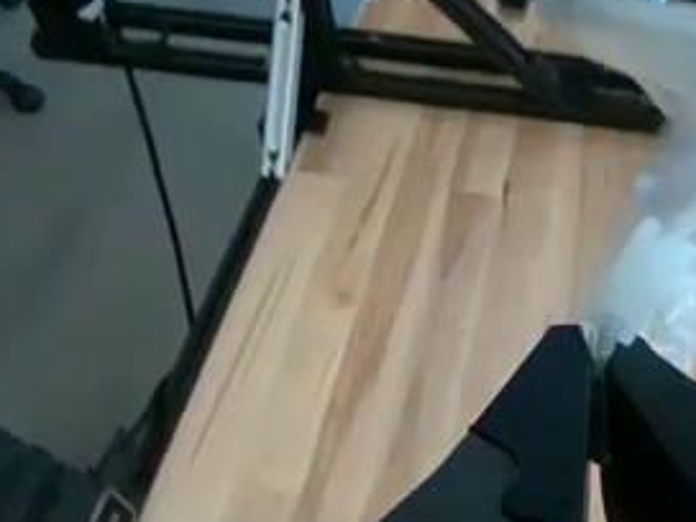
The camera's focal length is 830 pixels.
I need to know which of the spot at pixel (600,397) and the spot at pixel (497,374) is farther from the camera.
The spot at pixel (497,374).
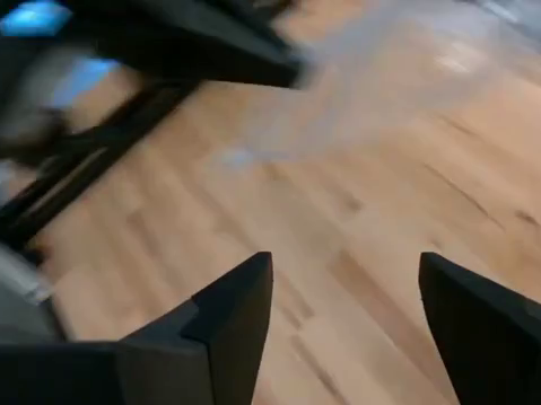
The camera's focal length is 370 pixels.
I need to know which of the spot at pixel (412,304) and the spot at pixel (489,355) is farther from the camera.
The spot at pixel (412,304).
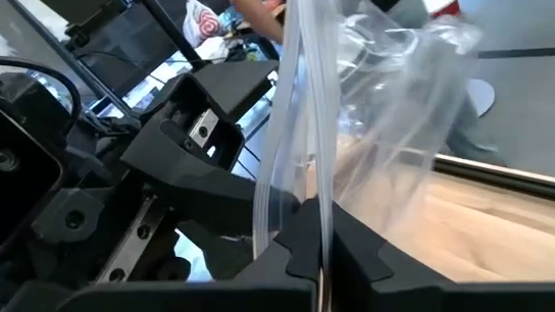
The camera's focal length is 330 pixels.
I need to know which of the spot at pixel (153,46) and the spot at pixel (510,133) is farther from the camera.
The spot at pixel (153,46).
